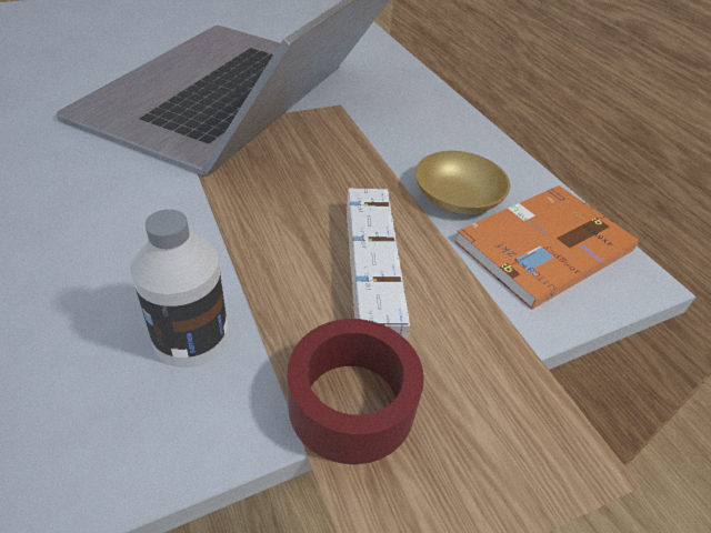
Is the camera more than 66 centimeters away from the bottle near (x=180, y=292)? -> No.
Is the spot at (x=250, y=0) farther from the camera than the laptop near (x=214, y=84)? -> Yes.
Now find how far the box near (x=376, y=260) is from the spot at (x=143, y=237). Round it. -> A straight line from the spot at (x=143, y=237) to the box near (x=376, y=260) would be 25 centimeters long.
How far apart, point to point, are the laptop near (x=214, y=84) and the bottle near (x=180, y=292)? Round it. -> The actual distance between the laptop near (x=214, y=84) and the bottle near (x=180, y=292) is close to 49 centimeters.
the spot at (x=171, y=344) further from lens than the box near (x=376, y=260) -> No.
